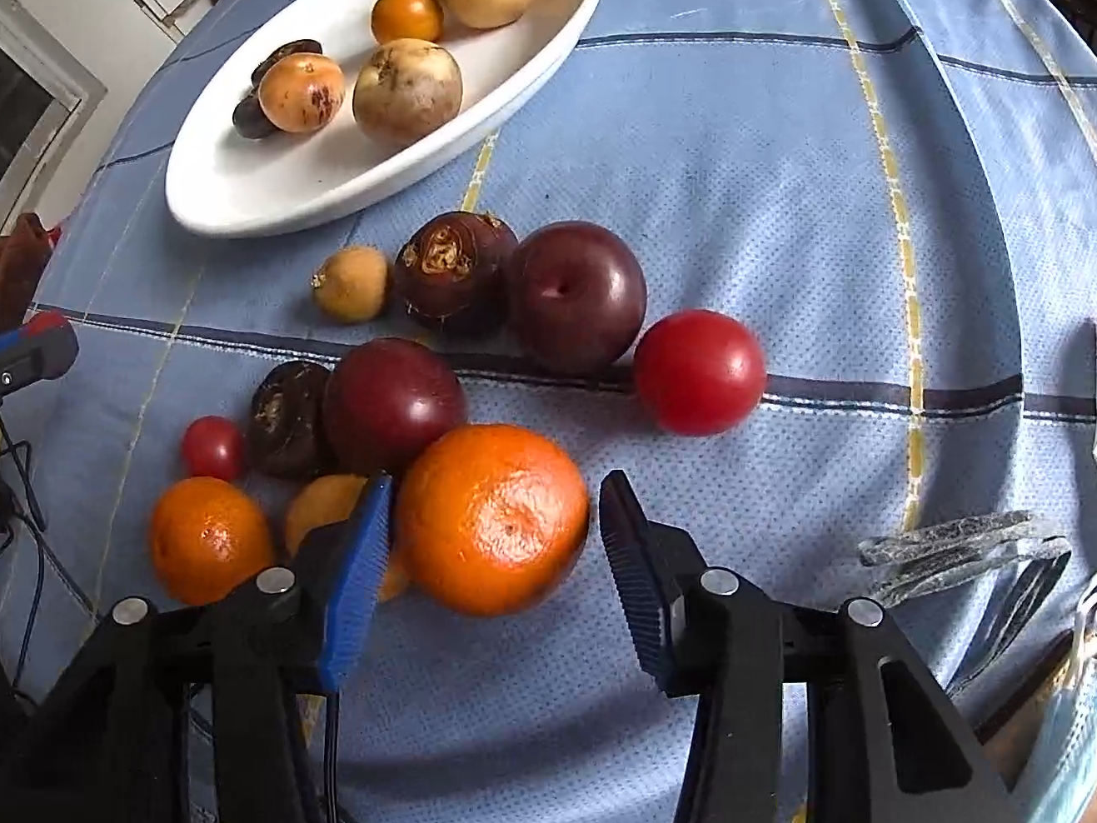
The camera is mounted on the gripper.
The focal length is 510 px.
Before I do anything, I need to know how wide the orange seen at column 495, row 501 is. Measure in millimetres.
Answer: 41 millimetres.
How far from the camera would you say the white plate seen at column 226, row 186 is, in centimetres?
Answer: 23.6 centimetres.
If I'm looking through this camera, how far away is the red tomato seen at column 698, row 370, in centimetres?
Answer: 11.0 centimetres.
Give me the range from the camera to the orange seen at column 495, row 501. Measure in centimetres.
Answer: 10.3 centimetres.
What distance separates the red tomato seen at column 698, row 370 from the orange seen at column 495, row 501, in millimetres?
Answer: 53 millimetres.
